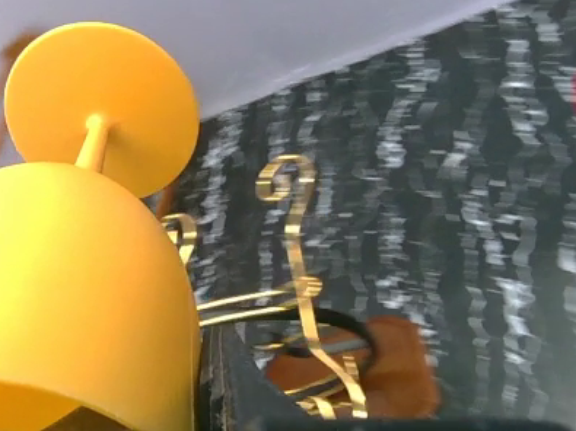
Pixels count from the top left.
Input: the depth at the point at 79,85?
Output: 21.0 cm.
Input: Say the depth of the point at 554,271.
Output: 59.1 cm.
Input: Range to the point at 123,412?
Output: 8.2 cm.
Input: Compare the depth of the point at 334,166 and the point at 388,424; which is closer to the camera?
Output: The point at 388,424.
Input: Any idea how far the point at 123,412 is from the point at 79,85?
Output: 15.9 cm.
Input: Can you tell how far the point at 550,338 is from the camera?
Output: 56.4 cm.
